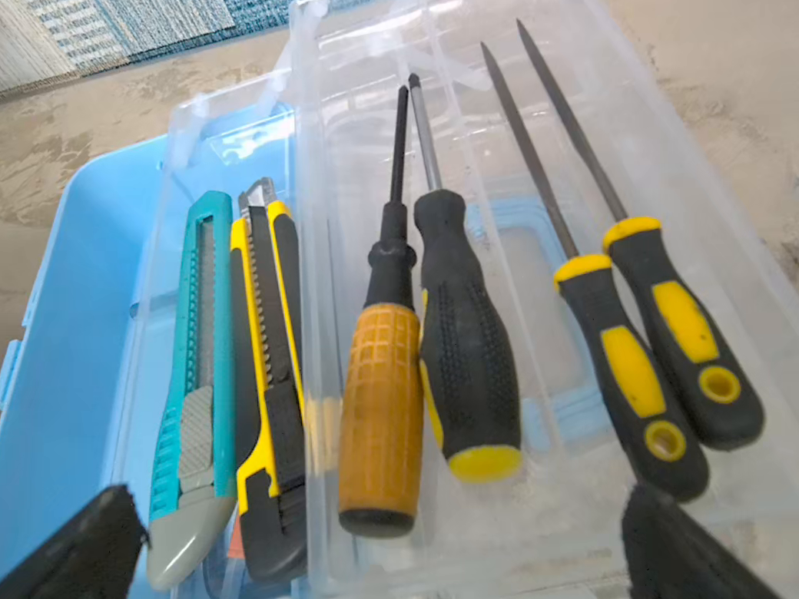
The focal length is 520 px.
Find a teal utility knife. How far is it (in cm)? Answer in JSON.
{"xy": [190, 464], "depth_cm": 18.3}
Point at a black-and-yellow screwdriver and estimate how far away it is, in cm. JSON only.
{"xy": [651, 426], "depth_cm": 12.4}
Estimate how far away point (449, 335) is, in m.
0.14
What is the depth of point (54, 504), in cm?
25.7
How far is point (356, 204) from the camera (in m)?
0.20
